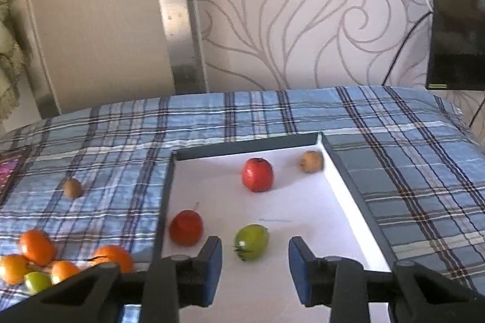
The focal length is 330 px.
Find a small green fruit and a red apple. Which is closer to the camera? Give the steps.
Small green fruit: pixel (252, 238), depth ≈ 26.2 cm
Red apple: pixel (257, 174), depth ≈ 33.6 cm
Compare the depths: 26.2 < 33.6
Answer: small green fruit
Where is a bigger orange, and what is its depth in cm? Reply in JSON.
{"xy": [111, 252], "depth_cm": 25.9}
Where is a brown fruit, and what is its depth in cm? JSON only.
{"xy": [72, 188], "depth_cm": 36.3}
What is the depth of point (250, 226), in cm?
27.1
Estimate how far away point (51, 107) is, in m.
0.624
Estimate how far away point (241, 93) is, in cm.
53.0
